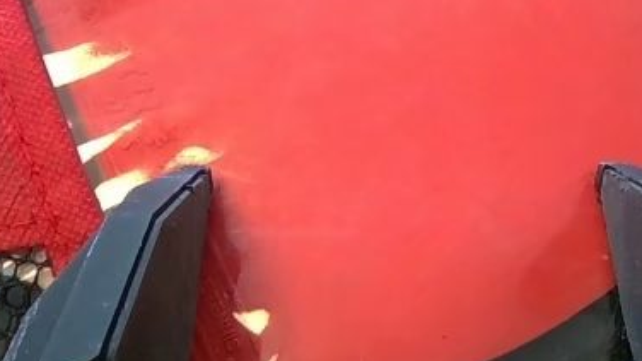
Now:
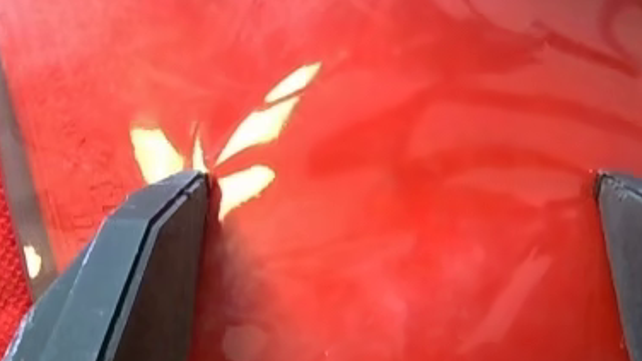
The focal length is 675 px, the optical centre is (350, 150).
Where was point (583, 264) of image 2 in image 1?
[572, 163]
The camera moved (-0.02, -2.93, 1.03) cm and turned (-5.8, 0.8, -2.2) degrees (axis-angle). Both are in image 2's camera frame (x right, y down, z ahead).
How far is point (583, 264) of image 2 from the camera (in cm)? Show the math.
Match in image 1: (572, 163)
Lens distortion: small
With the camera's turn undone = (572, 163) rotated by (5.8, -0.8, 2.2) degrees = (563, 103)
Shift in y = 103 - 264 = -161 px
Pixels from centre = 103 - 150 = -47 px
Depth = (focal length · move down - pixels from centre · move ahead) / shift = (675 · (-2.93) - (-47) · 1.03) / (-161) = (-1977.75 - (-48.41)) / (-161) = -1929.34 / (-161) = 12.0 cm
